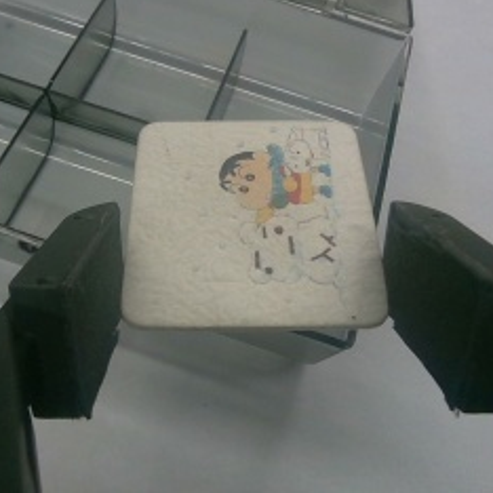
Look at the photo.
Q1. With the gripper opened to 3cm, will the cartoon-printed tile @ (253, 255) fit between the fingers? (yes/no)
A1. no

Q2. distance camera the cartoon-printed tile @ (253, 255)
Give it in centimetres. Leave out the unit.
A2. 9.1

